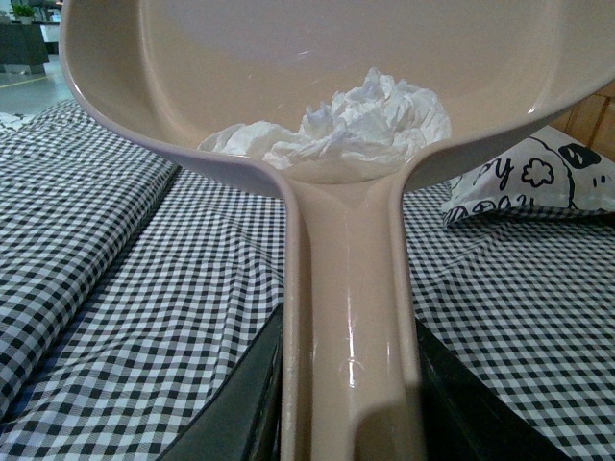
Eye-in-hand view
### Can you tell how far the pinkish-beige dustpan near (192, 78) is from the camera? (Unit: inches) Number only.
7.5

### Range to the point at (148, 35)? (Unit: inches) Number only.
7.7

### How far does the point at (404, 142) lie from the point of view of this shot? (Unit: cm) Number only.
13.7

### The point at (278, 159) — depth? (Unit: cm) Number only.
13.7

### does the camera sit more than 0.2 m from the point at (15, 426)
Yes

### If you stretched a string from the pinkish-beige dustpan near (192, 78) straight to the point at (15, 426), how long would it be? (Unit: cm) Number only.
40.1

